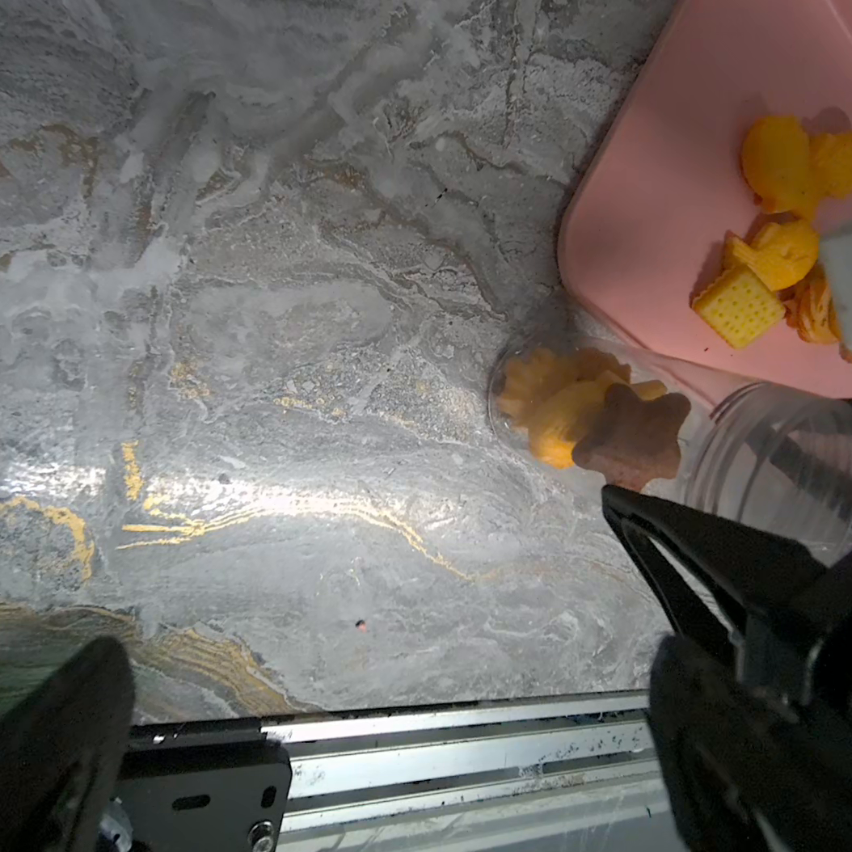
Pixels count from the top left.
Question: As viewed from the wrist camera, by how much is the pink tray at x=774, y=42 above or below the gripper's line (metres)?
Answer: Just 0.103 metres up.

Question: Project the fingertip-to-pink tray vector onto the approach axis: how long is it (metres)?
Answer: Roughly 0.270 metres ahead of the tips.

Question: Which side would I find the pink tray on relative to my fingers, left or right?
Answer: Right for the pink tray.

